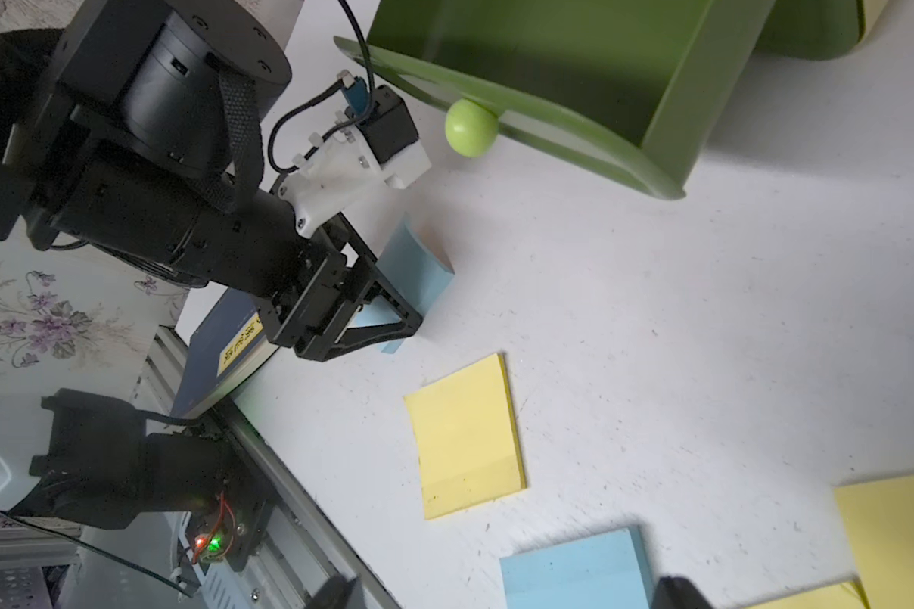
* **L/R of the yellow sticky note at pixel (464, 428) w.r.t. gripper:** left
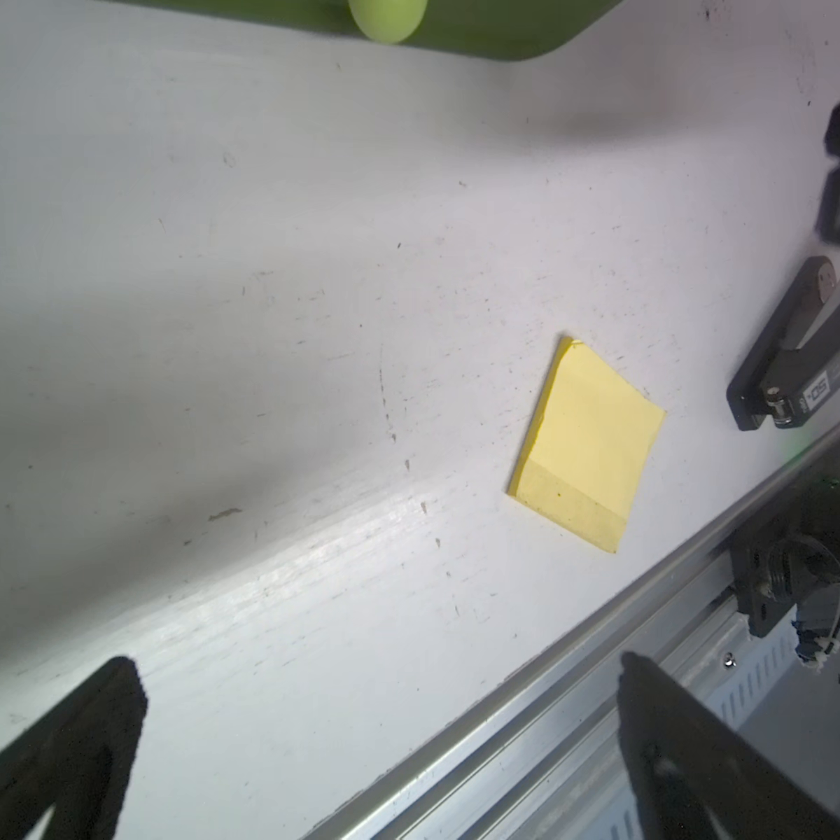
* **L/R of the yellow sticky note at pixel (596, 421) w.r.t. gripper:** right
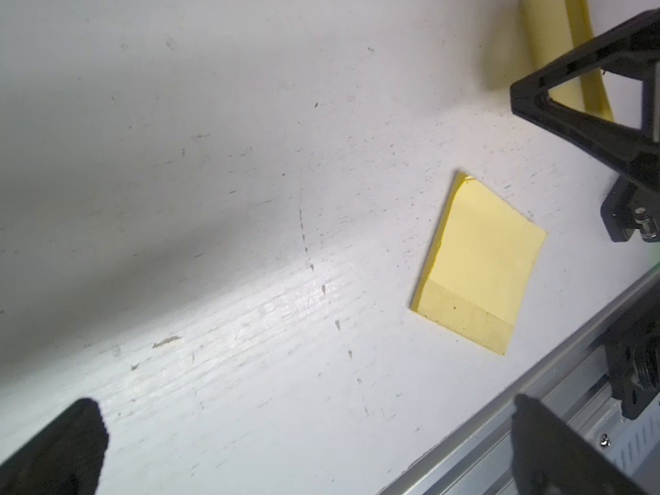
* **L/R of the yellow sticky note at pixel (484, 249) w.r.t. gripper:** right
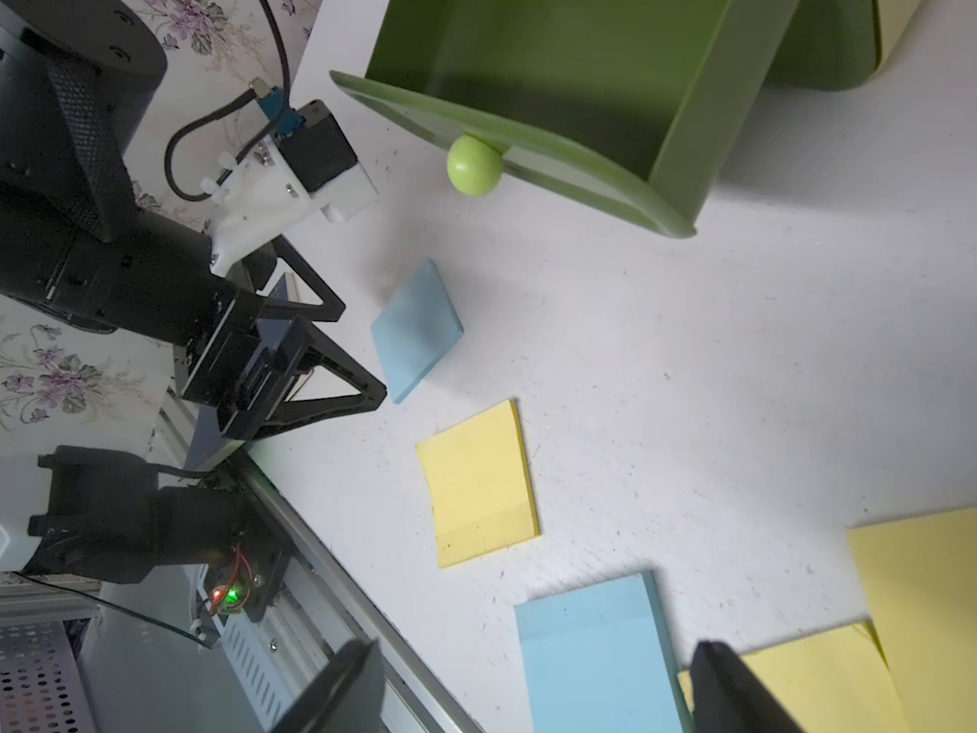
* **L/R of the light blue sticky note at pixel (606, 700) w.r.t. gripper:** right
